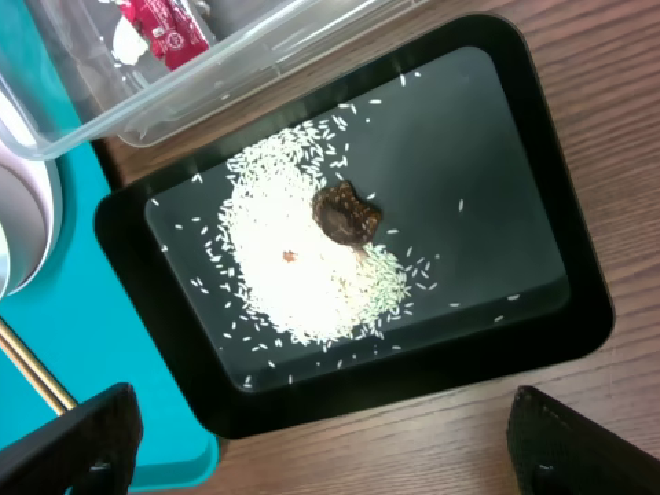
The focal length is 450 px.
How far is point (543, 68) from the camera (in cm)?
23.8
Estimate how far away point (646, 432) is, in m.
0.284
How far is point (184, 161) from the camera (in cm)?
28.1
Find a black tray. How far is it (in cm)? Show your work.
Pixel: (455, 143)
Opposite edges: (141, 313), (566, 172)
Span in pixels = sqrt((566 - 141)**2 + (313 - 172)**2) = 448 px
Physical span ~ 27.1 cm
Depth = focal length * physical span / span in pixels = 450 * 27.1 / 448 = 27.2 cm
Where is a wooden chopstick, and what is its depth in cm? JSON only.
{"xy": [3, 336], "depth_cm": 38.2}
